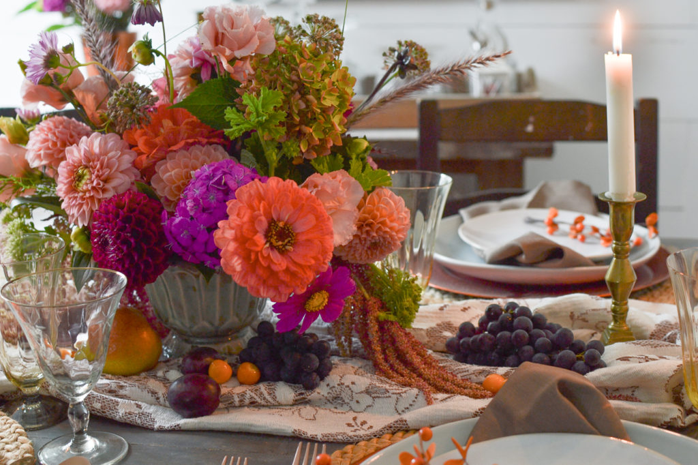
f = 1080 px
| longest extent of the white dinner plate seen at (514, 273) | 0.257 m |
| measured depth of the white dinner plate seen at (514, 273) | 1.295 m |
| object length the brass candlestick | 0.143 m |
